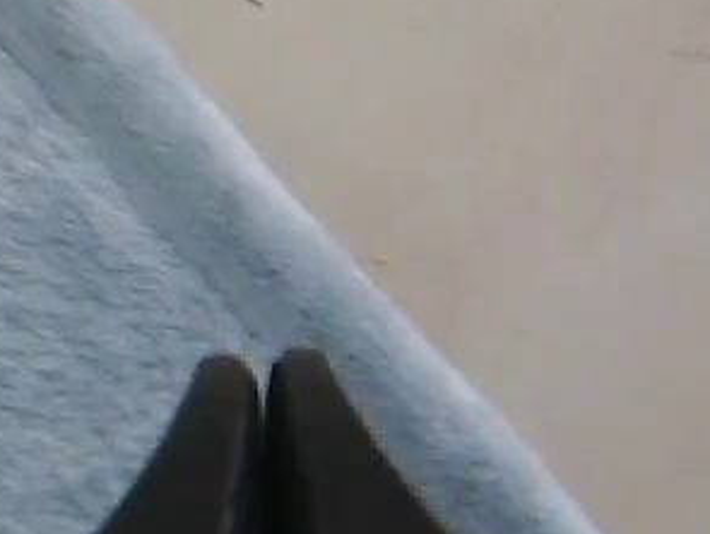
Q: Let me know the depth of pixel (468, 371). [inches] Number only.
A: 8.6
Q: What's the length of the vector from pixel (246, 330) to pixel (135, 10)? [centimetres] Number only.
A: 6.6
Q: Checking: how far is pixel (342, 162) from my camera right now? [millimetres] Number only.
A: 224
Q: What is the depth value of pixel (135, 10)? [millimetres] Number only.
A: 226
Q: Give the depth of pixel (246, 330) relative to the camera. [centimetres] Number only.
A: 22.4
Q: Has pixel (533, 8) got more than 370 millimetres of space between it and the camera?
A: No.
